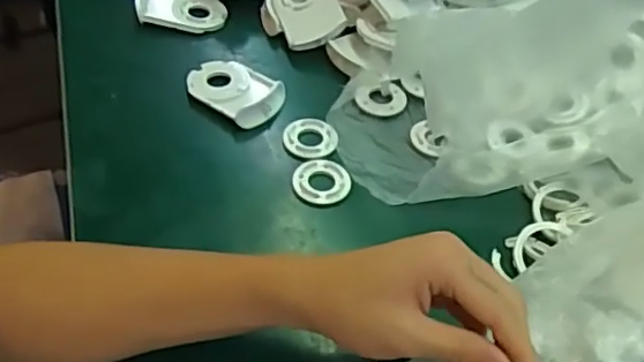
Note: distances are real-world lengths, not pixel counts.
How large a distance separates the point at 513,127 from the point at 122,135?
1.048ft

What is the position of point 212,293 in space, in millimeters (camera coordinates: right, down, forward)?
(-61, 62, 380)

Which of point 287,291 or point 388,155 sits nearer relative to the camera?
point 287,291

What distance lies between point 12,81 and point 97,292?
1.617 meters

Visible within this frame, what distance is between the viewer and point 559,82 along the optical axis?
1.919 ft

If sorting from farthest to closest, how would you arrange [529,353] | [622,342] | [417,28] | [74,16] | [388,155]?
[74,16], [388,155], [417,28], [622,342], [529,353]

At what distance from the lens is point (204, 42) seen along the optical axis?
0.656m

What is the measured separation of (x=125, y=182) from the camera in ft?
1.726

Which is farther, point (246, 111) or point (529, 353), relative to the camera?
point (246, 111)

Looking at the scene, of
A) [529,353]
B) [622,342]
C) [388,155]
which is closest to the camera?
[529,353]

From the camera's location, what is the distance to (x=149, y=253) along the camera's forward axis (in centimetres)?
40.8

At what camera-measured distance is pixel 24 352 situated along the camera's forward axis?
39.0 centimetres

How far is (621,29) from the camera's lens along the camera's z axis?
61.5cm

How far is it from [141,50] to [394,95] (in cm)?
23.5

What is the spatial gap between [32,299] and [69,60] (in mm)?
283

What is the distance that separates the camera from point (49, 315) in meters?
0.381

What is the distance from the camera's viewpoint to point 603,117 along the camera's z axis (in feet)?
1.886

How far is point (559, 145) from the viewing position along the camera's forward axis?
0.542 m

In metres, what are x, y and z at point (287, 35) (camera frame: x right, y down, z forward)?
(-0.032, -0.138, 0.646)

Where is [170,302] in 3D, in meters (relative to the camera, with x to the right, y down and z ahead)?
(-0.084, 0.068, 0.381)

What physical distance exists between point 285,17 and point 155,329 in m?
0.370

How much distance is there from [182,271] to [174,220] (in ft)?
0.395

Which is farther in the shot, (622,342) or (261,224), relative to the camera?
(261,224)
